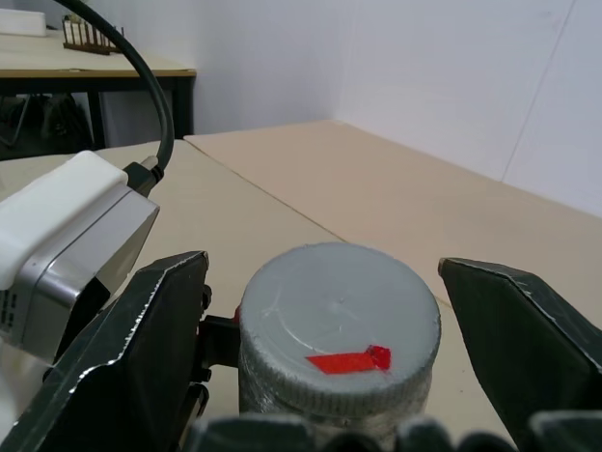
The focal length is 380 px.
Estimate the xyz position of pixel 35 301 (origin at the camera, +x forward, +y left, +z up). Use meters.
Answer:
(0.093, 0.066, -0.019)

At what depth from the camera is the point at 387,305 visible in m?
0.084

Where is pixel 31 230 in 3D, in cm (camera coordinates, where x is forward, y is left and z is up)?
(9.4, 6.8, -0.1)

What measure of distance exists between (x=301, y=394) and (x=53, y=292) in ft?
0.220

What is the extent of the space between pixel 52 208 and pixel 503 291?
0.111m

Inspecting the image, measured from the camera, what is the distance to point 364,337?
3.02 inches

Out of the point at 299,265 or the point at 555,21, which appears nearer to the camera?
the point at 299,265

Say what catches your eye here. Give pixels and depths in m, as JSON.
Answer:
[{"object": "ribbed lid", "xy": [340, 329], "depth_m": 0.077}]

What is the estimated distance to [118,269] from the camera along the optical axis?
0.111 meters

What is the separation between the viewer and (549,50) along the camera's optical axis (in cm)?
59.6

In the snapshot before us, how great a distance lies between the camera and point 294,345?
0.074m

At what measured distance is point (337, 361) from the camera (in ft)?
0.235

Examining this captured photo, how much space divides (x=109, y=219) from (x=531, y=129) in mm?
706

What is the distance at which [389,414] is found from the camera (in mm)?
71

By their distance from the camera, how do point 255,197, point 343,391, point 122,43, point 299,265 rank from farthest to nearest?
point 255,197, point 122,43, point 299,265, point 343,391

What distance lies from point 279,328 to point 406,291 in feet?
0.105

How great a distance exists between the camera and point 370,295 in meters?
0.086

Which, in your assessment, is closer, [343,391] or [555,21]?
[343,391]
